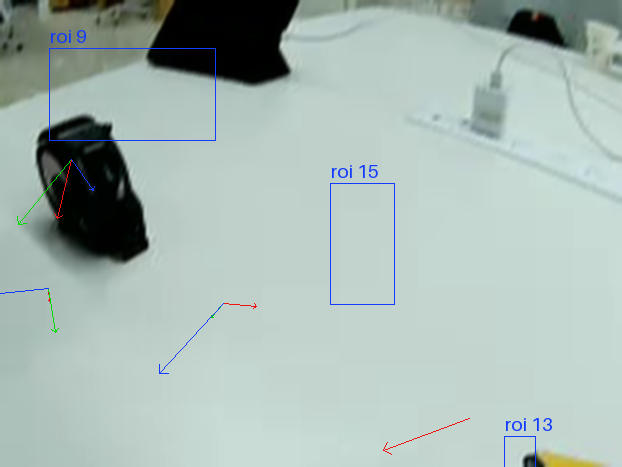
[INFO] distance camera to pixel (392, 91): 63.3 cm.
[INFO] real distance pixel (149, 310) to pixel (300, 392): 10.9 cm.
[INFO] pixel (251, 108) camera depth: 57.6 cm.
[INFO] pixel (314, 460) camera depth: 22.3 cm.
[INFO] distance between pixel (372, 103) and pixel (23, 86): 300.3 cm.
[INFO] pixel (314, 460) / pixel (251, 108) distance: 43.7 cm.
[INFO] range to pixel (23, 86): 279.7 cm.
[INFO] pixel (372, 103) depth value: 59.1 cm.
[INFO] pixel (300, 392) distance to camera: 25.7 cm.
